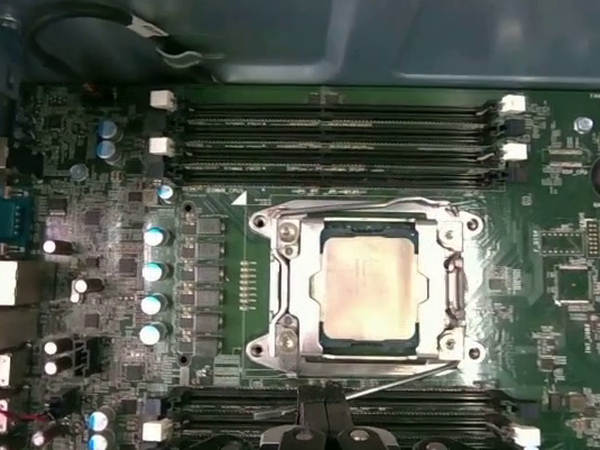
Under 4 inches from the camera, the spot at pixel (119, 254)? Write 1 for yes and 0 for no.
0
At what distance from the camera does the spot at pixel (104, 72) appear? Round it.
The spot at pixel (104, 72) sits about 8 inches away.
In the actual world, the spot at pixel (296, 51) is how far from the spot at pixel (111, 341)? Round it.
roughly 6 inches
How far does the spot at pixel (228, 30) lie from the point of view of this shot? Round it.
Approximately 7 inches.
